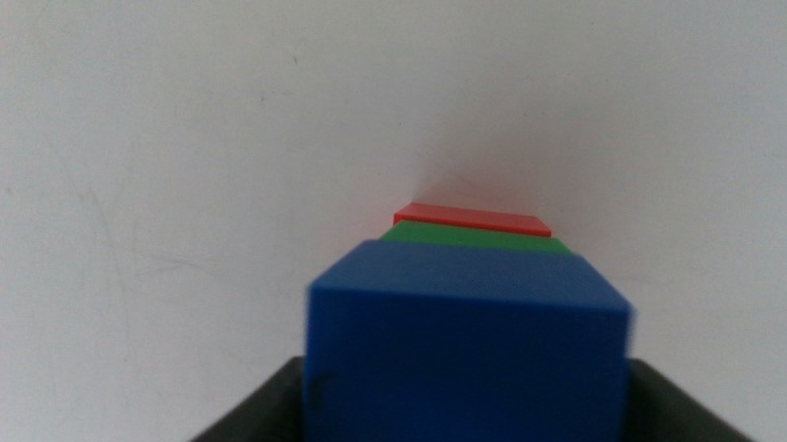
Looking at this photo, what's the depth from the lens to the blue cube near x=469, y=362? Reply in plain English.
95 mm.
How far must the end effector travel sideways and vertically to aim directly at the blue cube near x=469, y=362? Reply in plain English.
Adjust 1 mm to the right and 21 mm up.
